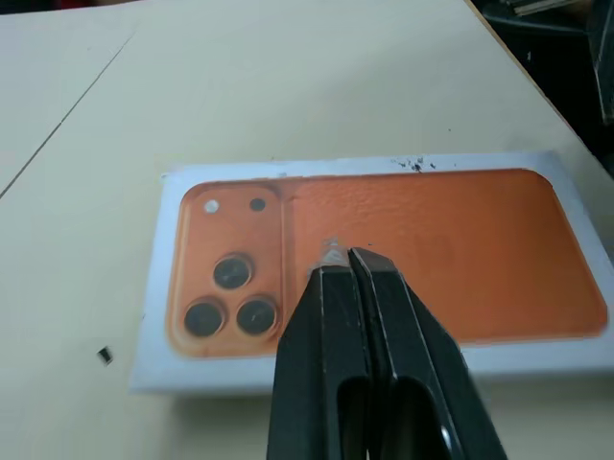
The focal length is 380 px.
Q: quick q: the spot at (258, 280) farther from cam than the spot at (177, 195)? Answer yes or no.
A: No
Q: How far into the scene is the spot at (369, 219), counting from the camera? Use a full sentence.
A: The range from the camera to the spot at (369, 219) is 5.4 in.
Q: Which is further into the scene, the spot at (222, 234) or the spot at (367, 322)? Use a full sentence.
A: Given the spot at (222, 234) and the spot at (367, 322), the farther one from the lens is the spot at (222, 234).
Q: Tell me the distance from the camera to the spot at (174, 319). Use a full sentence.
A: The scene depth at the spot at (174, 319) is 4.8 in.
Q: What is the distance between the camera and the spot at (259, 215)? Use a full sentence.
A: Measured from the camera, the spot at (259, 215) is 5.5 in away.
Q: Tell me the distance between the spot at (222, 234) and the spot at (174, 319). Use a full sentence.
A: The distance from the spot at (222, 234) to the spot at (174, 319) is 1.3 in.
